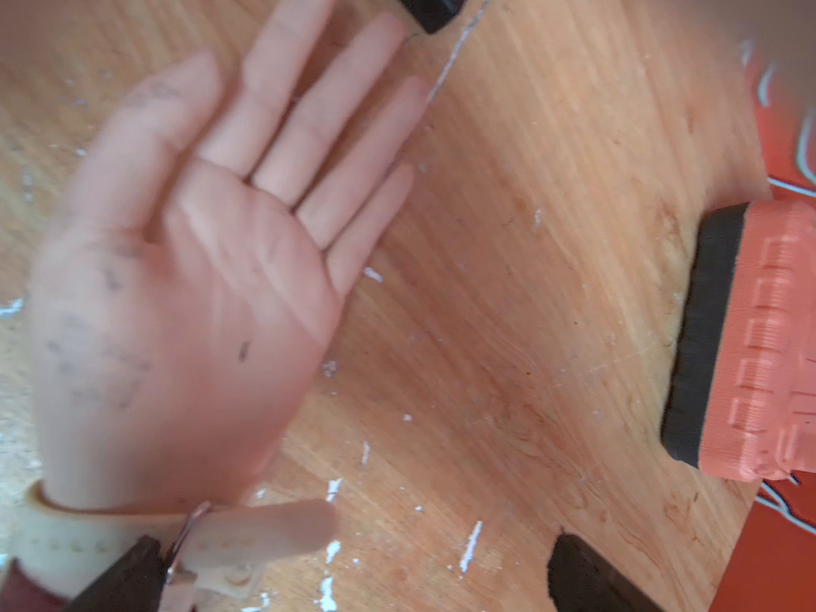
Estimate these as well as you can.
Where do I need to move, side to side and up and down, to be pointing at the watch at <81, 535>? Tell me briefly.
Needs 7.0 cm left and 0.2 cm up to point at the watch at <81, 535>.

